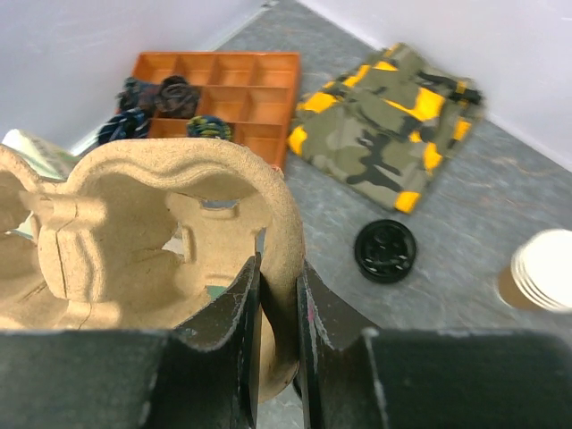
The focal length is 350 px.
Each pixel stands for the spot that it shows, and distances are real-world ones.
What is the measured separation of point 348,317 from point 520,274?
0.436 meters

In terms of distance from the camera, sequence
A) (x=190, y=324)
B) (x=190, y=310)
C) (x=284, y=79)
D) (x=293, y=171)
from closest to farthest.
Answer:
(x=190, y=324)
(x=190, y=310)
(x=293, y=171)
(x=284, y=79)

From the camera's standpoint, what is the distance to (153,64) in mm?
760

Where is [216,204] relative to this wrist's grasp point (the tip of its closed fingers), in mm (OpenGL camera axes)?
(-30, 26, -17)

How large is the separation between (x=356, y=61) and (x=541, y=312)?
0.555 meters

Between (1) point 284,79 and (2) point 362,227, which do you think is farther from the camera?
(1) point 284,79

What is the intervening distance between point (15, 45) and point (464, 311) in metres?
0.853

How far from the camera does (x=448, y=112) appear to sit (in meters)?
0.598

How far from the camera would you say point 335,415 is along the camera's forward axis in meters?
0.056

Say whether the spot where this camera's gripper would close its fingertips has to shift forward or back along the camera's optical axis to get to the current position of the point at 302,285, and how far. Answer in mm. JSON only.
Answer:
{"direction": "back", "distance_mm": 41}

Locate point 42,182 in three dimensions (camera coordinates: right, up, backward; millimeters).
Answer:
(-102, 14, -145)

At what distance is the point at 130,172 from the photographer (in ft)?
0.430

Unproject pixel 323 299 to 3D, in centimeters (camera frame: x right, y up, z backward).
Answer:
(1.1, -2.3, -9.6)

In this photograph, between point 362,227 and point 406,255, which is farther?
point 362,227

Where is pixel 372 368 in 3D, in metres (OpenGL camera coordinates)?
(0.009, -0.015, -0.034)

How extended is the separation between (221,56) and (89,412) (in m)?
0.779

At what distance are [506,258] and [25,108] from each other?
0.899 meters

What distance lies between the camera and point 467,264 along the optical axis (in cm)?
53.7

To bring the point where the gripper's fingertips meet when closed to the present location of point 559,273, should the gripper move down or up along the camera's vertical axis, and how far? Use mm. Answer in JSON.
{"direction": "down", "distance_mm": 46}

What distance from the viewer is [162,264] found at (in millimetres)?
175

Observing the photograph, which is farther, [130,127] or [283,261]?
[130,127]

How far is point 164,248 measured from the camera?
0.588 feet

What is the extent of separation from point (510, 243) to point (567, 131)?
19.9cm

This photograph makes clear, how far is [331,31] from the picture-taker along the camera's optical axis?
2.494 ft

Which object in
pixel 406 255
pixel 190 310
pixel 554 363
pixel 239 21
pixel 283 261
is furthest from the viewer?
pixel 239 21

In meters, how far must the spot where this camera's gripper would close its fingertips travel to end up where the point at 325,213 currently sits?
0.457

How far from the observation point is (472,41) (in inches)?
22.25
